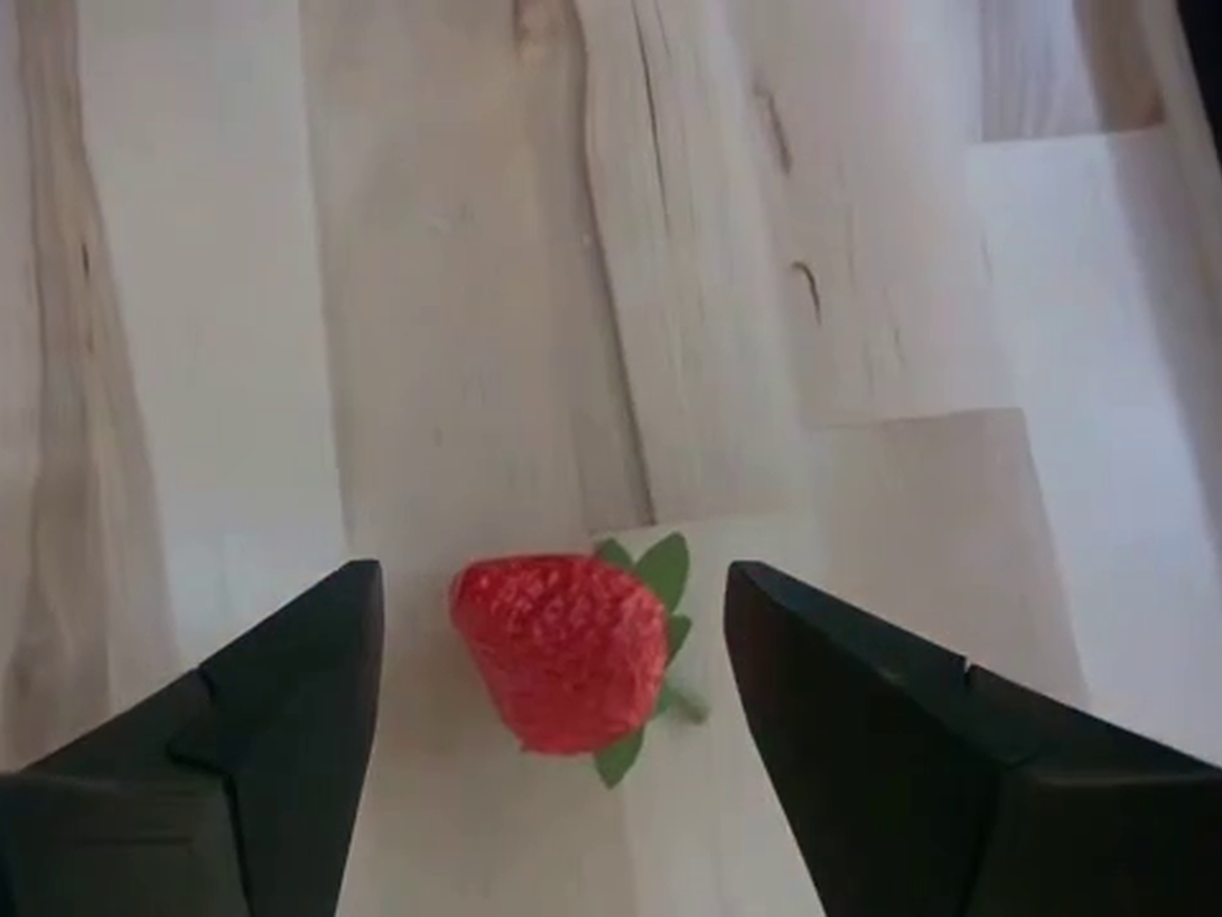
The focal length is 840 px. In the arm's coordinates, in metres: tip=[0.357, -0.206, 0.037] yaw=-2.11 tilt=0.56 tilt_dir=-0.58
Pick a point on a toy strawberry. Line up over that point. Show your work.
Toy strawberry: at (563, 653)
Where the gripper would land: (565, 600)
Gap right in the picture ≈ -0.001 m
Gap up in the picture ≈ -0.008 m
Picture right, in the arm's axes = (cos(yaw), sin(yaw)) = (cos(-2.11), sin(-2.11)) = (-0.513, -0.858)
Picture up, in the arm's axes = (-sin(yaw), cos(yaw)) = (0.858, -0.513)
Move = gap right × picture right + gap up × picture up = -0.001 × (-0.513, -0.858) + (-0.008) × (0.858, -0.513) = (-0.006, 0.005) m
Target = tip + move = (0.357, -0.206) + (-0.006, 0.005) = (0.351, -0.201) m
Distance to move = √((-0.006)² + 0.005²) = 0.008 m
Lined up to begin with (within 0.02 m)? 0.008 < 0.02, so yes
